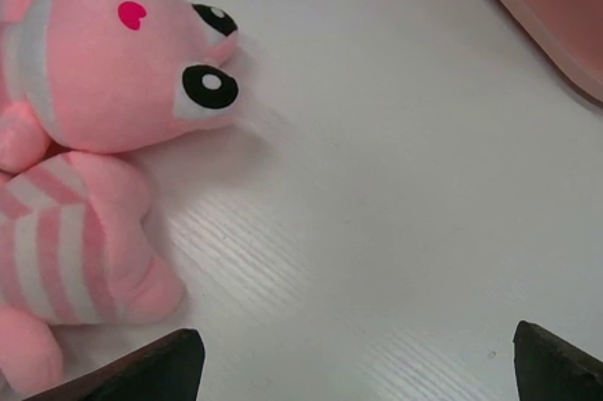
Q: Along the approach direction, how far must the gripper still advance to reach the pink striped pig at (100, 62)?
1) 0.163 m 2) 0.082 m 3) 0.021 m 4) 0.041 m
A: 1
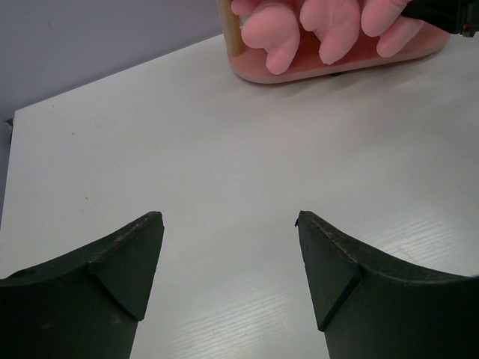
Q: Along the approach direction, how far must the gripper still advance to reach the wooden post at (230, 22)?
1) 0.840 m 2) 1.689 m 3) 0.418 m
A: 3
